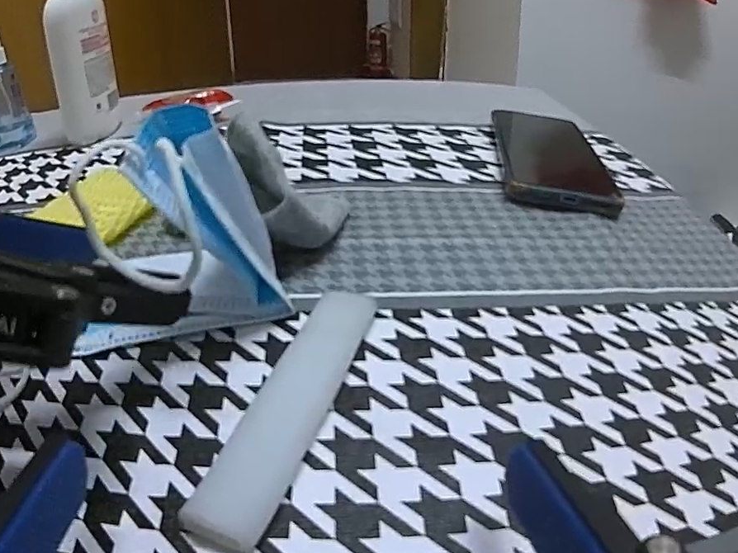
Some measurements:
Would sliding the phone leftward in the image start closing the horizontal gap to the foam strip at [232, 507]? Yes.
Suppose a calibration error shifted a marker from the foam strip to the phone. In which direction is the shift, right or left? Right.
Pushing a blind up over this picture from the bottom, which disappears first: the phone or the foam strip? The foam strip.
